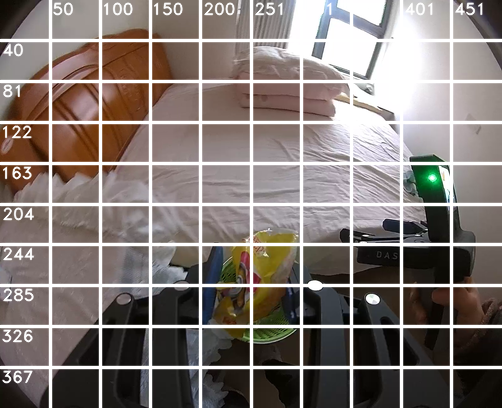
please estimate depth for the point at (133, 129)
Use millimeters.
844 millimeters
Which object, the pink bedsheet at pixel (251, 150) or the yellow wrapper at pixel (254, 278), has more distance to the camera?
the pink bedsheet
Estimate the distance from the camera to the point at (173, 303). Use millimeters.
69 millimeters
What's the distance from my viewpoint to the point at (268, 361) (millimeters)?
693 millimeters
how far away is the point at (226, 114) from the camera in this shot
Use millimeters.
1006 millimeters
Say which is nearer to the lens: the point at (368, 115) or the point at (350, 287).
the point at (350, 287)
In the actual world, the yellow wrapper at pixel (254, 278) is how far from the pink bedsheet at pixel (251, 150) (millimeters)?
790 millimeters
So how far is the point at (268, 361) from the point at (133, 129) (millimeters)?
1357 millimeters
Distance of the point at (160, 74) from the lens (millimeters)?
1049 millimeters
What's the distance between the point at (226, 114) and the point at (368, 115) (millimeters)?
1242 millimeters
